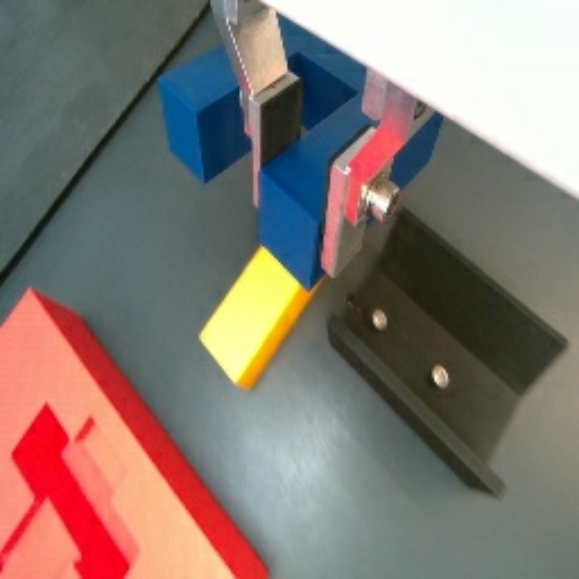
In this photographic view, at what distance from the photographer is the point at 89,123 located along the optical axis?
0.342 meters

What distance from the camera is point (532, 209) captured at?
0.273m

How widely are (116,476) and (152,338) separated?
9.2cm

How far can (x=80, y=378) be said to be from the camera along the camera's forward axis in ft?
0.787

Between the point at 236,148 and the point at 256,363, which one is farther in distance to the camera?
the point at 256,363

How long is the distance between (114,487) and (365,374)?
17.4cm

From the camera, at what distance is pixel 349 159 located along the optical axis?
11.6 cm

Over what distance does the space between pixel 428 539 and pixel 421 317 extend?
0.367ft

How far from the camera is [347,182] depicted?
0.375 feet

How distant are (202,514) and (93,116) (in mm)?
296

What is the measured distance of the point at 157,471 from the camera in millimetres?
217

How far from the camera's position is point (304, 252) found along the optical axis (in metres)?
0.144

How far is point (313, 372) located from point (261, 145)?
160 mm

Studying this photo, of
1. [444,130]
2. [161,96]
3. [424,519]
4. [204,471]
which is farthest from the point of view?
[444,130]

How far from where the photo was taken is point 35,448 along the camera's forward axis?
0.251 m

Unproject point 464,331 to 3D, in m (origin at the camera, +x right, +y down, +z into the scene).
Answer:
(0.127, 0.021, 0.246)

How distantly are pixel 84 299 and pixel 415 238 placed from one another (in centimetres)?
28.2

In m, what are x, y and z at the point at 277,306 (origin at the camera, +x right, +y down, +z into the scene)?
(-0.004, 0.007, 0.247)

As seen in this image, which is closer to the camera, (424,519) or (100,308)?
(424,519)

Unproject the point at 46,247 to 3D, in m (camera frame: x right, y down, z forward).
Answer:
(-0.228, -0.032, 0.339)

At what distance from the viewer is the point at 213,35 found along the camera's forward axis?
371 mm

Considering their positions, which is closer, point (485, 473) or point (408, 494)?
point (485, 473)

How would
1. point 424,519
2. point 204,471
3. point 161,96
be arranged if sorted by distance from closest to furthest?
1. point 161,96
2. point 424,519
3. point 204,471
